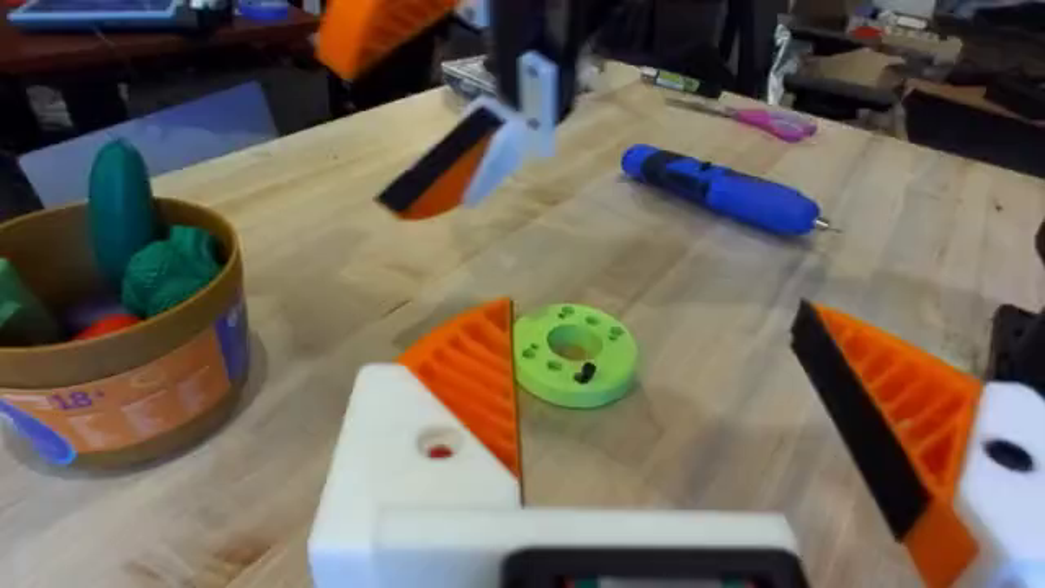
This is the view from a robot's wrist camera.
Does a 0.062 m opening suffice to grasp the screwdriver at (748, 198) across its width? yes
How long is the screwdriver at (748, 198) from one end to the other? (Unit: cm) approx. 22.5 cm
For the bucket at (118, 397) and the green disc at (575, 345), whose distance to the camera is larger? the green disc
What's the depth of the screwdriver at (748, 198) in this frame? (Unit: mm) approx. 576 mm
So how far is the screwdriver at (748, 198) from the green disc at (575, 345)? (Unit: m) approx. 0.269 m
